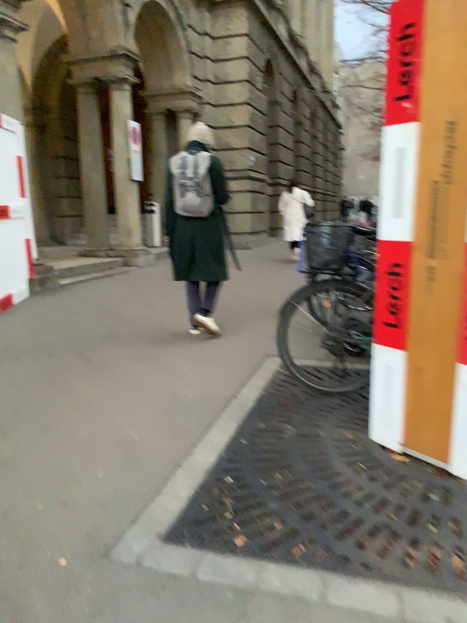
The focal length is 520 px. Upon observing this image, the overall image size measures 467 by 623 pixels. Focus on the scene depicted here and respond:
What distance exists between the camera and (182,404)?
9.99 ft

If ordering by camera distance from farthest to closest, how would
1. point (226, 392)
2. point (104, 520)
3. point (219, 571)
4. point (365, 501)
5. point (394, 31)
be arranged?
point (226, 392)
point (394, 31)
point (365, 501)
point (104, 520)
point (219, 571)

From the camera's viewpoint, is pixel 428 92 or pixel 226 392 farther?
pixel 226 392

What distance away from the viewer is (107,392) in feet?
10.6

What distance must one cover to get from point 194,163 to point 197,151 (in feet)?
0.55

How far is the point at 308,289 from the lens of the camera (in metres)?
3.19

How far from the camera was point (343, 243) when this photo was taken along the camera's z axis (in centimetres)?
304

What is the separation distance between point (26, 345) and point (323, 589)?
3.33 meters

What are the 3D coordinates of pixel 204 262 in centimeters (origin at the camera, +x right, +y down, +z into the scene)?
(-24, -35, 435)

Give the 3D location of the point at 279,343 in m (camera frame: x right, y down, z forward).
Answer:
(0.29, 0.24, 3.17)

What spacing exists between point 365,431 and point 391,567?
3.40 feet

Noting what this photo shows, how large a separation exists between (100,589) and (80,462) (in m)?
0.84

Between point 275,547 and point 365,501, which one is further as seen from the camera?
point 365,501

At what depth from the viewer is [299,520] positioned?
6.38ft

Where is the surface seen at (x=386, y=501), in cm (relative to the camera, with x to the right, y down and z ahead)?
(62, 79, 209)

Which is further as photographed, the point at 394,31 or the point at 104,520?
the point at 394,31

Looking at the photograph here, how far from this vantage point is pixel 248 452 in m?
2.47

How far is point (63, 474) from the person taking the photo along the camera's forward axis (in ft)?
7.43

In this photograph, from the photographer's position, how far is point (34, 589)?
1.60m

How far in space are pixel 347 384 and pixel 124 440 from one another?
5.01ft

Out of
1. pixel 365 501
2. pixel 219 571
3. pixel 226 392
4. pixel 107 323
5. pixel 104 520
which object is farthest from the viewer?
pixel 107 323

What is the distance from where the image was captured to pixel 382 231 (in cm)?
238

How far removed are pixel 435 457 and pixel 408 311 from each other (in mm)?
665
